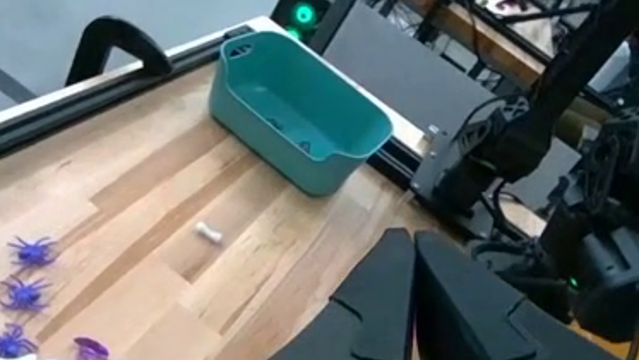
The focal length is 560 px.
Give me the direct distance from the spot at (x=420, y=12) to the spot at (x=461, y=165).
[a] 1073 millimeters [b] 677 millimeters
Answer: a
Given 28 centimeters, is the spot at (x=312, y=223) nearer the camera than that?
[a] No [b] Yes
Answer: a
